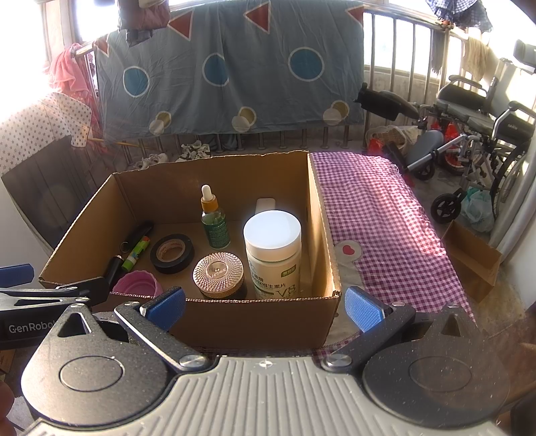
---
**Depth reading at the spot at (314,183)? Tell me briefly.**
It's about 0.254 meters away.

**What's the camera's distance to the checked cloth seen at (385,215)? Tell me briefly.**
It's about 0.367 meters away.

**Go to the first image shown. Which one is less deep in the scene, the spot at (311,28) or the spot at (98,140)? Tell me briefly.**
The spot at (311,28) is the nearer one.

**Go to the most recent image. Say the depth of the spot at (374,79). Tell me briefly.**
I'd estimate 1.252 meters.

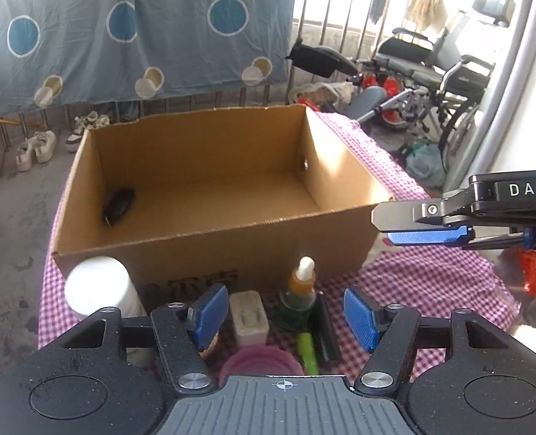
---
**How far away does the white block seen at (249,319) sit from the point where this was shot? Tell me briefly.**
Estimated at 0.238 meters.

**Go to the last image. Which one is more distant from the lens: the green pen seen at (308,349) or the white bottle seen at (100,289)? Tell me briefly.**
That would be the green pen.

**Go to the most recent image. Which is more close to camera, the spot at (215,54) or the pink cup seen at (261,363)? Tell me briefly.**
Looks like the pink cup seen at (261,363).

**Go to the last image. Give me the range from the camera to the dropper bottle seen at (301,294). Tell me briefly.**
The camera is 0.241 meters from the dropper bottle seen at (301,294).

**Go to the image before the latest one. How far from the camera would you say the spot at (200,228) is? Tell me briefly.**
It's 0.374 meters away.

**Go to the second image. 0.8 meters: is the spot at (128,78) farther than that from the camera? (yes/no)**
yes

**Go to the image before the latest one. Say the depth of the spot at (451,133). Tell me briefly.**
About 1.098 meters.

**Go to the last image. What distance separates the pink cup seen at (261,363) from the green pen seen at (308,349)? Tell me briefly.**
0.047 meters or so.

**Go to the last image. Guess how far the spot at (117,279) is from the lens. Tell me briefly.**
0.184 meters, roughly.

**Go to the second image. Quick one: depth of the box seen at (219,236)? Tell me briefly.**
Close to 0.215 meters.

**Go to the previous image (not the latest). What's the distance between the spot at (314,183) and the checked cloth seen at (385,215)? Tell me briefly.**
About 0.182 meters.

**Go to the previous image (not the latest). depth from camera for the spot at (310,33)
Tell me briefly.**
Roughly 1.060 meters from the viewpoint.

